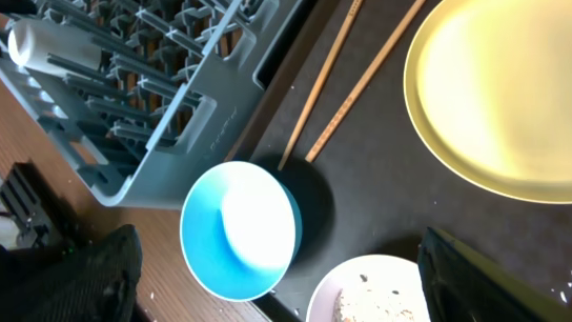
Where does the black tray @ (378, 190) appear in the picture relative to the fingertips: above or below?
Above.
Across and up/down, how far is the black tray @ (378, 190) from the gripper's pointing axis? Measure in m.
Right 0.089 meters, then down 0.101 meters.
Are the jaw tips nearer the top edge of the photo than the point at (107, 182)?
No.
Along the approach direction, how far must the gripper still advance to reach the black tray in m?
Roughly 0.179 meters.
